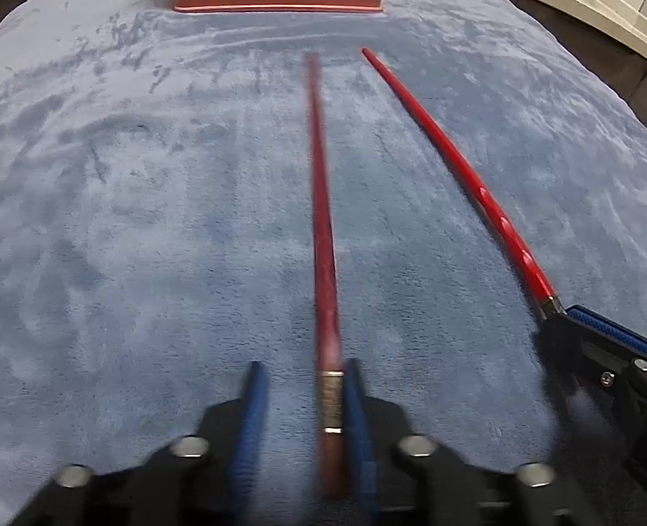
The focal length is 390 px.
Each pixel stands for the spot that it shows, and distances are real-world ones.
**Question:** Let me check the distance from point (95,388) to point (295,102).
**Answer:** Approximately 6.5 inches

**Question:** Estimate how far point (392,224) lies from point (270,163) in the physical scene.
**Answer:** Approximately 2.3 inches

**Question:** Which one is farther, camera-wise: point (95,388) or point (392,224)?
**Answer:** Point (392,224)

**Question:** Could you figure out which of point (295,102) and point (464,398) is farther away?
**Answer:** Point (295,102)

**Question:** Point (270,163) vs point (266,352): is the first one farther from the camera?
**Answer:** Yes

